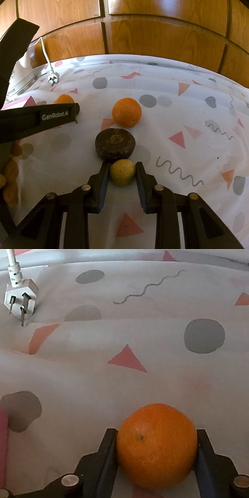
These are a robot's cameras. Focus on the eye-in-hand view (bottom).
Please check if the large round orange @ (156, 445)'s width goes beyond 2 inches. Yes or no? no
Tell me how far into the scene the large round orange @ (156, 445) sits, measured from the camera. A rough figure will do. approximately 0.09 metres
